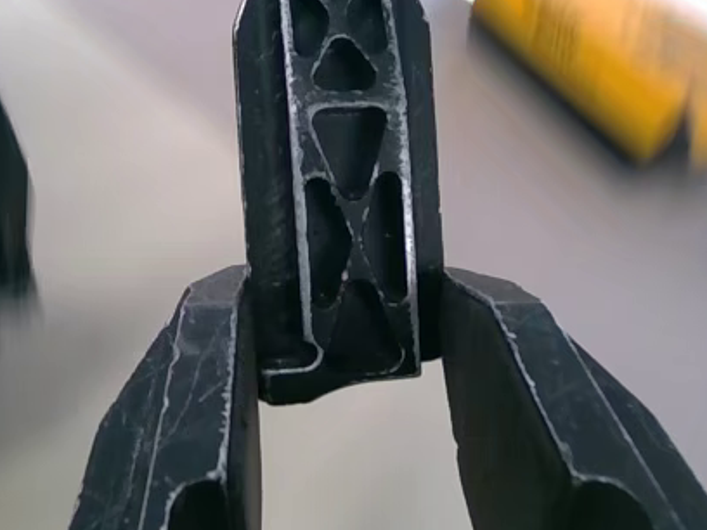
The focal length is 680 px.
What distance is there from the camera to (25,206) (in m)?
0.183

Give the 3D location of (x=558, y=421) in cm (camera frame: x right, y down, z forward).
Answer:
(1.9, 1.4, 6.6)

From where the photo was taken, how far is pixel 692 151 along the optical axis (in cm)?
44.3

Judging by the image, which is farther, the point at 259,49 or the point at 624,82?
the point at 624,82

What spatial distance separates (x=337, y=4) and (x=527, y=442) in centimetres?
5.9

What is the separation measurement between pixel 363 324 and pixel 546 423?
31 mm

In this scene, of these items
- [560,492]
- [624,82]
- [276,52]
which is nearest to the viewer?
[560,492]

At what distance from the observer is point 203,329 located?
0.074 m

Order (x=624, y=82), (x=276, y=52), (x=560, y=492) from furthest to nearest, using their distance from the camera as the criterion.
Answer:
(x=624, y=82), (x=276, y=52), (x=560, y=492)

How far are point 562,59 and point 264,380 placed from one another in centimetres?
44.1

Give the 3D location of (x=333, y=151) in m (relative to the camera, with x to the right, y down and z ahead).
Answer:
(-0.003, -0.015, 0.090)

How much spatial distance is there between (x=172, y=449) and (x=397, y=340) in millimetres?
37

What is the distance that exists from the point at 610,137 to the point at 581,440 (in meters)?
0.442

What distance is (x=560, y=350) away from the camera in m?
0.074

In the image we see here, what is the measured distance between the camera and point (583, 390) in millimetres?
70

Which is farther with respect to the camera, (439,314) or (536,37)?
(536,37)

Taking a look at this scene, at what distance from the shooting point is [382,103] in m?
0.091

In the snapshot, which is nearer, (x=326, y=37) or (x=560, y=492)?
(x=560, y=492)

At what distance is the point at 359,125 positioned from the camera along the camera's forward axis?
9.1cm

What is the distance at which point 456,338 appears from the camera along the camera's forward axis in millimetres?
88

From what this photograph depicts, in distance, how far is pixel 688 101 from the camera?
44.2 cm

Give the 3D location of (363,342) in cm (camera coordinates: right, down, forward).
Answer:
(0.1, 1.0, 9.1)
